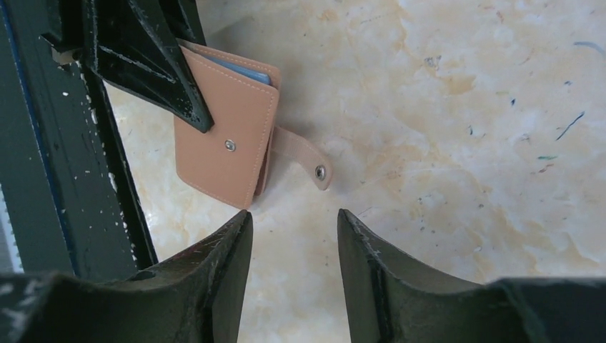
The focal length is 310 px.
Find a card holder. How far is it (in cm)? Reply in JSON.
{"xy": [221, 156], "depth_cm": 21.9}
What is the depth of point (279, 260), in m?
0.245
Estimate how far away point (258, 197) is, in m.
0.250
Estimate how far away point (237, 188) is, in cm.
22.7
